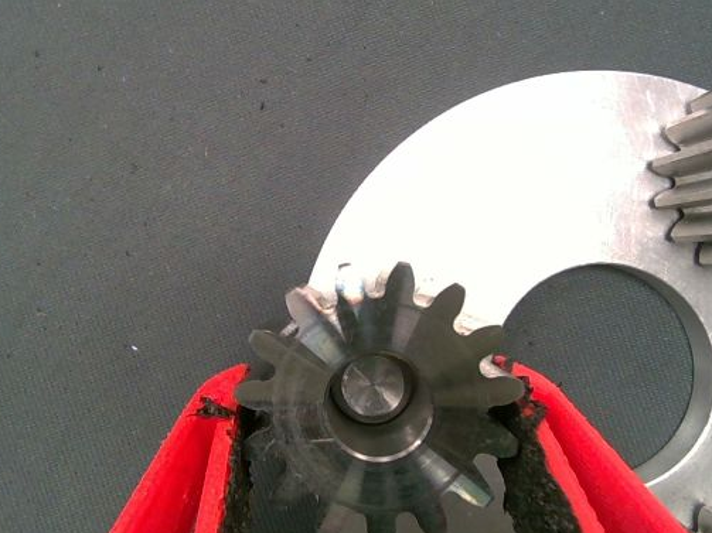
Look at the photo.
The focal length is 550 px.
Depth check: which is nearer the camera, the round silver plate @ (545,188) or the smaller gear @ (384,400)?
smaller gear
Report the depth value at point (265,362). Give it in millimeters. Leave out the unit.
83
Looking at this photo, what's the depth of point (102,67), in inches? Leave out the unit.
4.7
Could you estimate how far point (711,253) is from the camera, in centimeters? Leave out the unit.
11.8
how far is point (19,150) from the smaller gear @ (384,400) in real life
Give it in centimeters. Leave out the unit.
10.2
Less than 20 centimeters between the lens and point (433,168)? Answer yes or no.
yes
